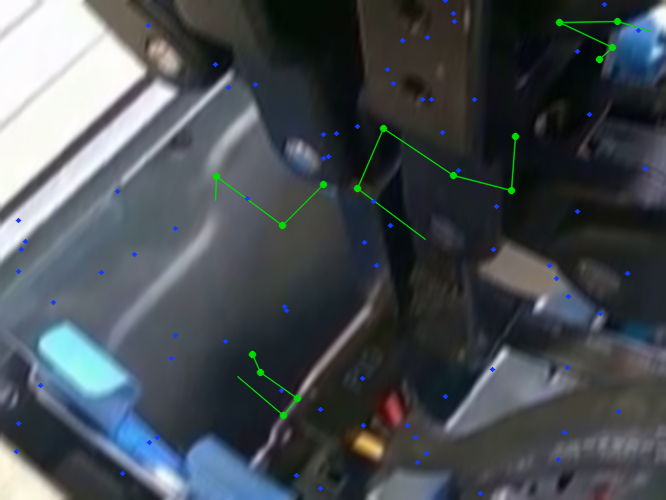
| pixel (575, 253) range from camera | 4.2 inches |
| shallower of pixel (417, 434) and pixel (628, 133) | pixel (628, 133) |
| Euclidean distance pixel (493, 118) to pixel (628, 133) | 0.8 inches |
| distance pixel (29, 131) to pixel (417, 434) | 12.0 inches |
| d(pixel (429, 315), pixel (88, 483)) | 2.1 inches |
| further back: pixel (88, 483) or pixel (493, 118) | pixel (88, 483) |
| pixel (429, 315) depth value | 5.6 inches |
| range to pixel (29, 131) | 16.2 inches |
